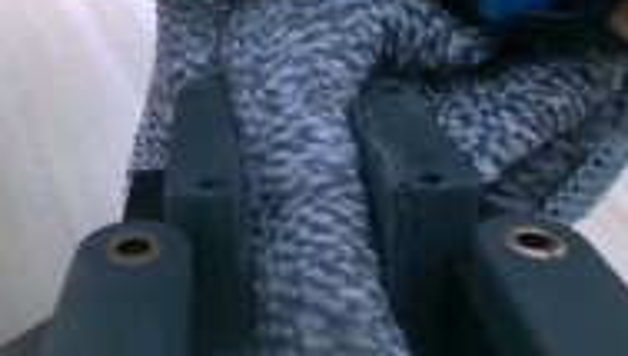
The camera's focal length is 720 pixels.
How far is the bunched cloth near x=320, y=158 from where the picture was taken in metres? Use a full sentence. -> In this image, the depth of the bunched cloth near x=320, y=158 is roughly 0.087 m.
Compared with the point at x=61, y=224, is the point at x=486, y=58 closer to the camera? -> Yes
Could you work out the distance between the bunched cloth near x=320, y=158 and the point at x=410, y=214 in metres? Use a full sentence. -> The distance separating the bunched cloth near x=320, y=158 and the point at x=410, y=214 is roughly 0.014 m.
What is the distance between the point at x=417, y=91 and the point at x=61, y=224, measured point to point in metres? Use a full sentence. -> Going straight from the point at x=417, y=91 to the point at x=61, y=224 covers 0.140 m.
the depth at the point at x=410, y=214 in metres? Tell me briefly. -> The point at x=410, y=214 sits 0.077 m from the camera.
Please compute the straight-line distance between the point at x=420, y=264 and the point at x=114, y=158. Answer in metres. Use a full sentence. -> The vector from the point at x=420, y=264 to the point at x=114, y=158 has a length of 0.156 m.
Distance from camera to the point at x=114, y=158 minus distance to the point at x=417, y=91: what is it in metres? Use a full sentence. -> How much farther the point at x=114, y=158 is than the point at x=417, y=91 from the camera: 0.122 m.
